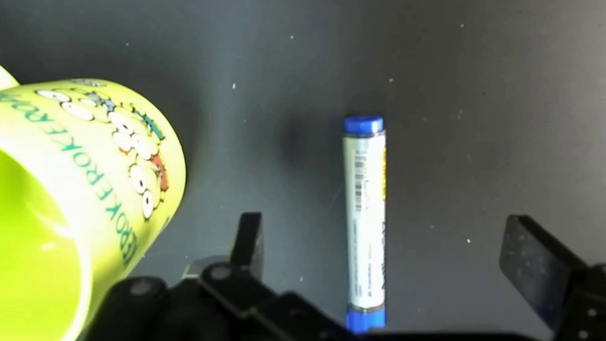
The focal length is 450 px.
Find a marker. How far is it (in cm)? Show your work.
Location: (365, 219)
Edges: (347, 224), (385, 224)
Span in pixels = 385 - 347 = 38 px
Actual span: about 1.7 cm
Depth = focal length * actual span / span in pixels = 450 * 1.7 / 38 = 20.1 cm
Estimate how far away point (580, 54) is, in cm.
19.3
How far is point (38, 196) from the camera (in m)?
0.213
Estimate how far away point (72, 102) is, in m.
0.155
